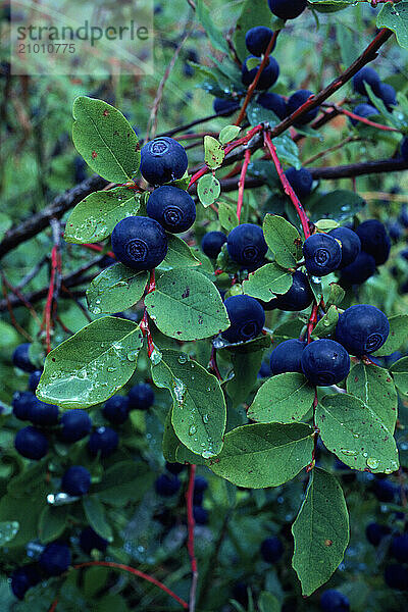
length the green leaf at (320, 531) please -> Around 0.021 m.
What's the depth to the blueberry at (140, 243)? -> Around 0.144 m.
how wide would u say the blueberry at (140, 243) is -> Around 0.010 m.
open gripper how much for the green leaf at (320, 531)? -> Around 0.010 m.
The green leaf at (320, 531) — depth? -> Around 0.143 m.
